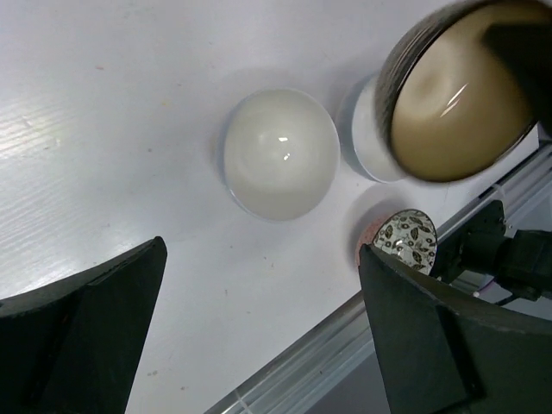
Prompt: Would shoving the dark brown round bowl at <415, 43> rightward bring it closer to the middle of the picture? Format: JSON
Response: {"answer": "no"}

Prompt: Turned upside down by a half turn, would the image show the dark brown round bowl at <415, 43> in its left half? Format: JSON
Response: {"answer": "yes"}

